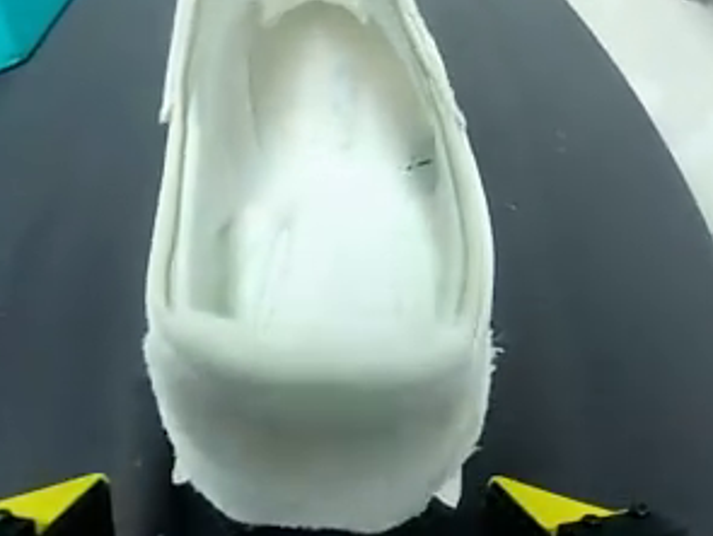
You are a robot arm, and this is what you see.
(1) Please report the distance between the lens and the spot at pixel x=513, y=336. Answer in millimeters. Answer in JSON.
Solution: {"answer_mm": 187}
(2) Between the spot at pixel x=574, y=172 and the spot at pixel x=528, y=360, which is at greater depth? Answer in JSON.
Solution: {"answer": "spot at pixel x=574, y=172"}
(3) How far is the spot at pixel x=18, y=274 from where the picture was taken, in millimeters? Answer in JSON.
Solution: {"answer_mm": 194}
(4) If I'm looking through this camera, how far away is the spot at pixel x=603, y=435, in millimeters? Answer in JSON.
Solution: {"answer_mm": 167}
(5) From the camera, how far is the spot at pixel x=632, y=242, in millimeters? Answer in JSON.
Solution: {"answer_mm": 215}
